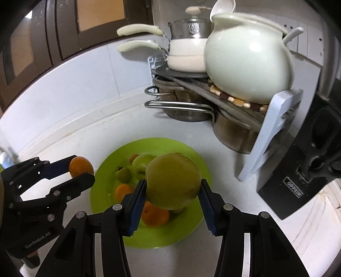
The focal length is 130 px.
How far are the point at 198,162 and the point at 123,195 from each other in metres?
0.141

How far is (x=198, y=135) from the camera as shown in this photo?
1.047ft

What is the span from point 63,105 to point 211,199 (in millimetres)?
502

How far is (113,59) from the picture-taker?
322 mm

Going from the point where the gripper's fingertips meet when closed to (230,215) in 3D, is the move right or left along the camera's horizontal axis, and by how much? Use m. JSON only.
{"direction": "right", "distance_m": 0.035}

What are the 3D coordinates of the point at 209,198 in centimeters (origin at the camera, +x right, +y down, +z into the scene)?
(2.7, 3.8, 8.8)

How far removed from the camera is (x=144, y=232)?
162mm

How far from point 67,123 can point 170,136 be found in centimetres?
38.0

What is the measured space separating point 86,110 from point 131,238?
42.2cm

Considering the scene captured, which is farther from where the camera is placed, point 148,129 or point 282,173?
point 148,129

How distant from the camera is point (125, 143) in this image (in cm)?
31.9

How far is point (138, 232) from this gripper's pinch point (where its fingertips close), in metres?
0.110

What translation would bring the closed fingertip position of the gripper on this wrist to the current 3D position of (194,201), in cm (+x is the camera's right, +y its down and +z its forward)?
(3.3, 4.9, 6.2)

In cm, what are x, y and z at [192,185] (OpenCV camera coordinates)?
(1.5, 3.0, 9.5)

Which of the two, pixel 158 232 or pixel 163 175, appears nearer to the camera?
pixel 163 175

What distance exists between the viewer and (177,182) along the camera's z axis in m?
0.094

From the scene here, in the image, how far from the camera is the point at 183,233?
0.152 m

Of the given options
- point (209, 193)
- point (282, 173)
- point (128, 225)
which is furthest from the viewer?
point (282, 173)

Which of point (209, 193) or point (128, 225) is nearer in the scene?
point (128, 225)

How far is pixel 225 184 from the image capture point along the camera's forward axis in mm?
219

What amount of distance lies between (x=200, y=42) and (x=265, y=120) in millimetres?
222

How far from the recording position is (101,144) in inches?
12.76

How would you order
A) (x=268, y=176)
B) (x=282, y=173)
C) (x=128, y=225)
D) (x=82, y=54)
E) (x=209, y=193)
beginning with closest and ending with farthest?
(x=128, y=225) → (x=209, y=193) → (x=282, y=173) → (x=268, y=176) → (x=82, y=54)

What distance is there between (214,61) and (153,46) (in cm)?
22.6

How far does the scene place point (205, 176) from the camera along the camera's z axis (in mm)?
215

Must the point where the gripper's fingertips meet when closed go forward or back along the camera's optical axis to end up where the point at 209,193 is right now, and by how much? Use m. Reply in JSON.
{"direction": "back", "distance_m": 0.036}

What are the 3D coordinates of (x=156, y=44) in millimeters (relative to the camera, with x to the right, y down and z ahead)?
(-43, -274, 276)
